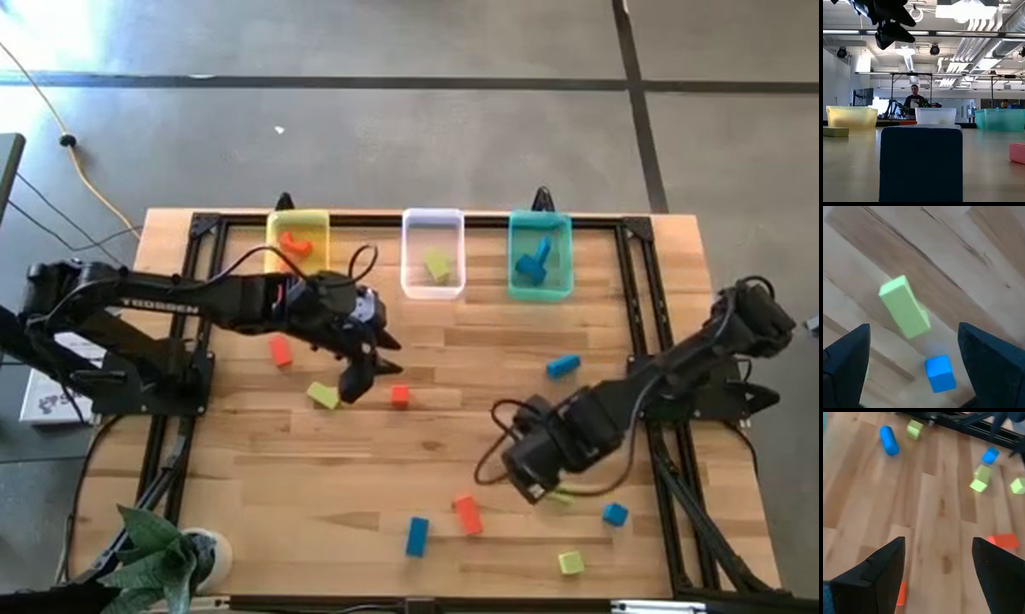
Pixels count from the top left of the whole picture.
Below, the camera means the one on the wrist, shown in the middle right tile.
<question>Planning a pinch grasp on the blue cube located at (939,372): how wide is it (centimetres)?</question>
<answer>Roughly 3 centimetres.</answer>
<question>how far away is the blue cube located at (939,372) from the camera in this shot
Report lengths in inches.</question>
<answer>Roughly 10 inches.</answer>
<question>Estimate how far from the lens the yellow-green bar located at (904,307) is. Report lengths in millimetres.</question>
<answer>Roughly 208 millimetres.</answer>
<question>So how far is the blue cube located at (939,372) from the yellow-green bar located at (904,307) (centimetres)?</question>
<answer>Roughly 10 centimetres.</answer>
